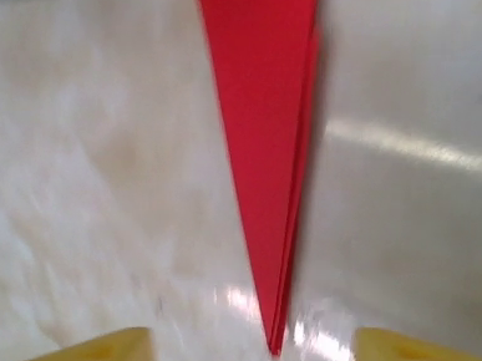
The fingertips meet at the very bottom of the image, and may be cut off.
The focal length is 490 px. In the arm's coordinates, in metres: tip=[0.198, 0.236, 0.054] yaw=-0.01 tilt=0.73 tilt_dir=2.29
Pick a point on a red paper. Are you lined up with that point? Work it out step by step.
Red paper: at (258, 5)
Where the gripper would land if it went straight down: (347, 303)
Gap right in the picture ≈ -0.026 m
Gap up in the picture ≈ 0.089 m
Picture right, in the arm's axes = (cos(yaw), sin(yaw)) = (cos(-0.01), sin(-0.01)) = (1.000, -0.010)
Picture up, in the arm's axes = (-sin(yaw), cos(yaw)) = (0.010, 1.000)
Move = gap right × picture right + gap up × picture up = -0.026 × (1.000, -0.010) + 0.089 × (0.010, 1.000) = (-0.025, 0.089) m
Goal = tip + move = (0.198, 0.236) + (-0.025, 0.089) = (0.173, 0.325) m
Distance to move = √((-0.025)² + 0.089²) = 0.092 m
Lined up (within 0.02 m)? 0.092 ≥ 0.02, so no
